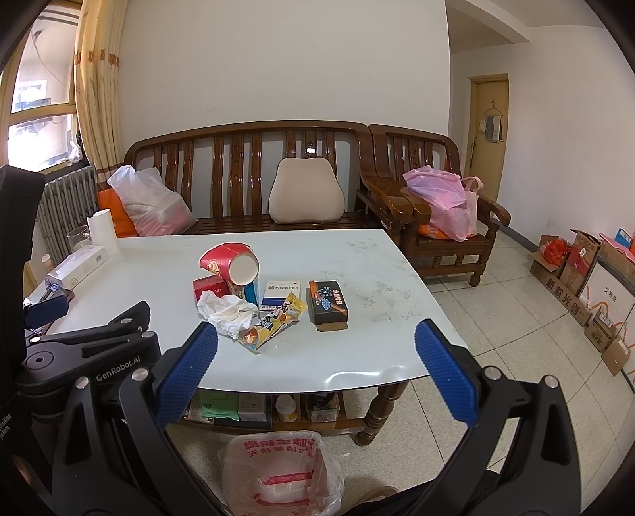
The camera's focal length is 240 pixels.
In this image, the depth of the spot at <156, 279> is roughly 0.449 metres.
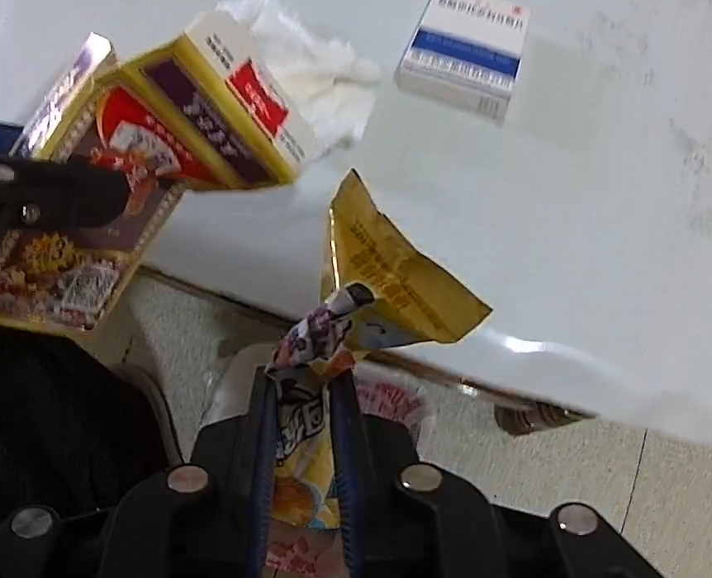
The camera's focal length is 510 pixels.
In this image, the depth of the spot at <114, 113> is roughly 0.117 metres.
